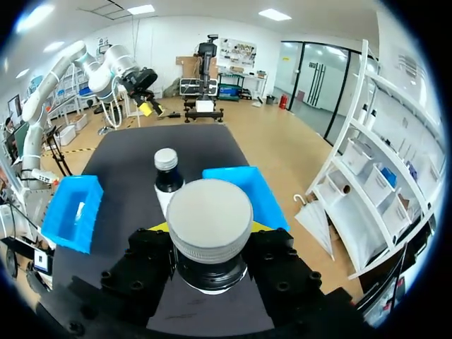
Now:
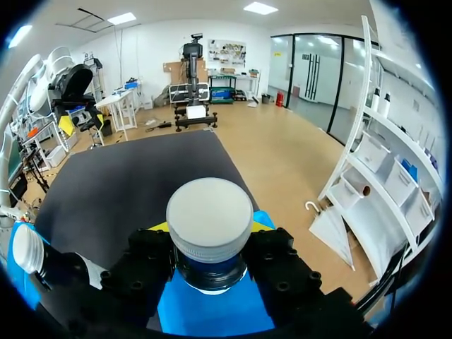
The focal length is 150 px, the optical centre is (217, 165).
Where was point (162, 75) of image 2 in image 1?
[174, 67]
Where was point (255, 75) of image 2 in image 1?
[262, 77]
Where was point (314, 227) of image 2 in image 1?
[299, 216]
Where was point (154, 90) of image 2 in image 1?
[165, 80]
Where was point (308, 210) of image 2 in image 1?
[296, 202]
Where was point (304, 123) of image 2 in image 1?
[303, 127]
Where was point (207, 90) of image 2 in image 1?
[215, 86]
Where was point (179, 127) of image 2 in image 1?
[187, 118]
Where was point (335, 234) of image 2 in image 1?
[318, 224]
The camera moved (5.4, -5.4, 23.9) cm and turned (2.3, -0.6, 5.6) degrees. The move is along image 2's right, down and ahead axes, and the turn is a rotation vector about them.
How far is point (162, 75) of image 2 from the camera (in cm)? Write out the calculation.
In image 1: (174, 67)
Lens distortion: too large to triangulate
Depth ~ 320.6 cm
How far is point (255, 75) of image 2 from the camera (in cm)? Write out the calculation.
In image 1: (262, 77)
Lens distortion: too large to triangulate
Depth ~ 376.8 cm
